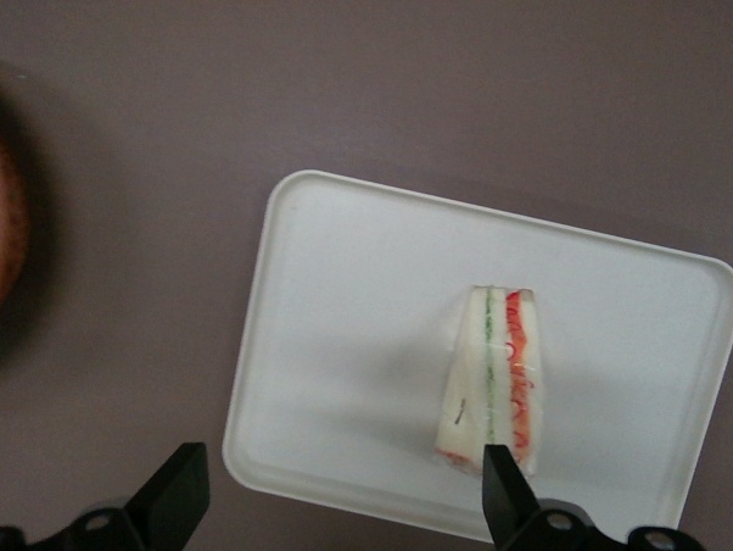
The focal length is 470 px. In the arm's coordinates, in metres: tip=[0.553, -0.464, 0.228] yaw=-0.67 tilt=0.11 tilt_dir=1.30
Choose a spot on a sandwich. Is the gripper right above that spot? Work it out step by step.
Sandwich: pixel (492, 394)
Going straight down, the gripper lands at: (379, 344)
Gap right in the image ≈ 0.079 m
Gap up in the image ≈ -0.024 m
Image right, in the arm's axes = (cos(yaw), sin(yaw)) = (cos(-0.67), sin(-0.67)) = (0.784, -0.621)
Image up, in the arm's axes = (-sin(yaw), cos(yaw)) = (0.621, 0.784)
Move = gap right · image right + gap up · image up = 0.079 · (0.784, -0.621) + (-0.024) · (0.621, 0.784) = (0.047, -0.068) m
New position = tip + move = (0.553, -0.464) + (0.047, -0.068) = (0.600, -0.532) m
Length of the move = √(0.047² + (-0.068)²) = 0.083 m
Lined up (within 0.02 m)? 0.083 ≥ 0.02, so no
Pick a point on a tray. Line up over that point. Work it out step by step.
Tray: pixel (343, 317)
Going straight down, the gripper lands at: (379, 344)
Gap right in the image ≈ -0.029 m
Gap up in the image ≈ 0.022 m
Image right, in the arm's axes = (cos(yaw), sin(yaw)) = (cos(-0.67), sin(-0.67)) = (0.784, -0.621)
Image up, in the arm's axes = (-sin(yaw), cos(yaw)) = (0.621, 0.784)
Move = gap right · image right + gap up · image up = -0.029 · (0.784, -0.621) + 0.022 · (0.621, 0.784) = (-0.009, 0.035) m
New position = tip + move = (0.553, -0.464) + (-0.009, 0.035) = (0.544, -0.429) m
Length of the move = √((-0.009)² + 0.035²) = 0.036 m
Lined up before moving (within 0.02 m)? 0.036 ≥ 0.02, so no
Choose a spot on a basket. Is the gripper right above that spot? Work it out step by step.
Basket: pixel (3, 220)
Going straight down, the gripper lands at: (379, 344)
Gap right in the image ≈ -0.260 m
Gap up in the image ≈ 0.098 m
Image right, in the arm's axes = (cos(yaw), sin(yaw)) = (cos(-0.67), sin(-0.67)) = (0.784, -0.621)
Image up, in the arm's axes = (-sin(yaw), cos(yaw)) = (0.621, 0.784)
Move = gap right · image right + gap up · image up = -0.260 · (0.784, -0.621) + 0.098 · (0.621, 0.784) = (-0.143, 0.238) m
New position = tip + move = (0.553, -0.464) + (-0.143, 0.238) = (0.410, -0.226) m
Length of the move = √((-0.143)² + 0.238²) = 0.278 m
Lined up (within 0.02 m)? 0.278 ≥ 0.02, so no
